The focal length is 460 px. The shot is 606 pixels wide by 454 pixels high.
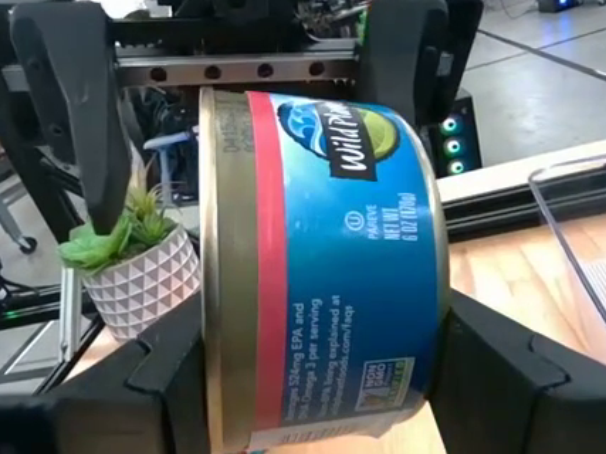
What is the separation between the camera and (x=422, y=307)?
84mm

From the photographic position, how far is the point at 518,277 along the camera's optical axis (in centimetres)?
46.7

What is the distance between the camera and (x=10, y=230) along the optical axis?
363.5 cm

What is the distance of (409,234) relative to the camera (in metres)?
0.085

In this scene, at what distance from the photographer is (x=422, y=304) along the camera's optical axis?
8.4 cm

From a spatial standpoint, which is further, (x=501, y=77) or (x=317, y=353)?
(x=501, y=77)

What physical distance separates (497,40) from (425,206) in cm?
577.5

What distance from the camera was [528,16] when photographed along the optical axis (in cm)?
549.4

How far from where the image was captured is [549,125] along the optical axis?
9.151 ft

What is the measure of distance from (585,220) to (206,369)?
0.544 m

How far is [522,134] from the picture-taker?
2.810 metres

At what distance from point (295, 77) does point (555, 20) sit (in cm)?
589.9

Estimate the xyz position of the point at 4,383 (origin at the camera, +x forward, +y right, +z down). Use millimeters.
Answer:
(2156, -1444, 761)

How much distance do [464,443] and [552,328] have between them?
1.209 ft

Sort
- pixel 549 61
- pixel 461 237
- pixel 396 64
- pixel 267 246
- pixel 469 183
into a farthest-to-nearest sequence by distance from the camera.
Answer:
pixel 549 61
pixel 469 183
pixel 461 237
pixel 396 64
pixel 267 246

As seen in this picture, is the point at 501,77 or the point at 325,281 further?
the point at 501,77

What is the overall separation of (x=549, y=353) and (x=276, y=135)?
0.189 feet

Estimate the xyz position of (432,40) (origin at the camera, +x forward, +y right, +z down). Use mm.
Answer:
(174, 48, -70)

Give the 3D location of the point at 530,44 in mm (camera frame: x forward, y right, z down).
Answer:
(4499, 2184, -1758)

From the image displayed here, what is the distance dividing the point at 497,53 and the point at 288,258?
5274 mm

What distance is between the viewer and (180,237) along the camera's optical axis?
0.525 metres

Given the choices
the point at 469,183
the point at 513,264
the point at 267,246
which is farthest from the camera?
the point at 469,183

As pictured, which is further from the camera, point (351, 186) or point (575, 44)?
point (575, 44)
